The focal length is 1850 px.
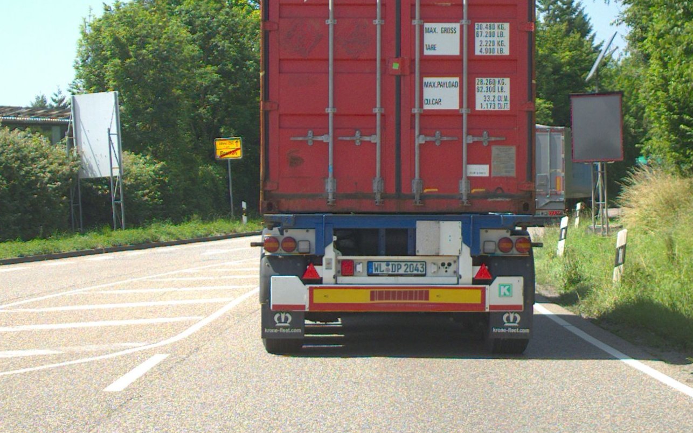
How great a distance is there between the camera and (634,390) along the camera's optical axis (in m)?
14.2

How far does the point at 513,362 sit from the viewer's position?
16.0 metres

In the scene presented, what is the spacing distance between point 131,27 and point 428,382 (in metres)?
48.8

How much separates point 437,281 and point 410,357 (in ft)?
3.70

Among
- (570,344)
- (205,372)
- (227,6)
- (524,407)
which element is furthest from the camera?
(227,6)

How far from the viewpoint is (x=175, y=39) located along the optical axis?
62.6 metres

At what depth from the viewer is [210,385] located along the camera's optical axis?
1429cm

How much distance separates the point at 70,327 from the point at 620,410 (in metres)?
8.47

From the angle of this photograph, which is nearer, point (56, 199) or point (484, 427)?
point (484, 427)

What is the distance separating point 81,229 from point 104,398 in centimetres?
3566

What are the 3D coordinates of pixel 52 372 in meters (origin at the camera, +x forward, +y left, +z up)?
(15.20, 2.43, -1.28)

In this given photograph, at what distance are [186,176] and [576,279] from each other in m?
32.6

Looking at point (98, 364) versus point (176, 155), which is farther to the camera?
point (176, 155)

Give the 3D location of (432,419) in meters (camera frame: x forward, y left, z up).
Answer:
(12.25, -0.57, -1.34)

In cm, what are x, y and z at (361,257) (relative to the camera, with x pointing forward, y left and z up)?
(1622, -13, -36)

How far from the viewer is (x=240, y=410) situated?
12687 millimetres

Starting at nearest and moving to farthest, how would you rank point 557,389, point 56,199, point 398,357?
point 557,389 < point 398,357 < point 56,199

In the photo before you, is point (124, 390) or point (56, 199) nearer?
point (124, 390)

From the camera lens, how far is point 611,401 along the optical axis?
44.0 feet

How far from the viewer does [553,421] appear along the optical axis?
12.3 metres

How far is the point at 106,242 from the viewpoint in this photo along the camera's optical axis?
44109 millimetres

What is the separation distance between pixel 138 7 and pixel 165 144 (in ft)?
16.1

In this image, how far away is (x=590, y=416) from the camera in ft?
41.4
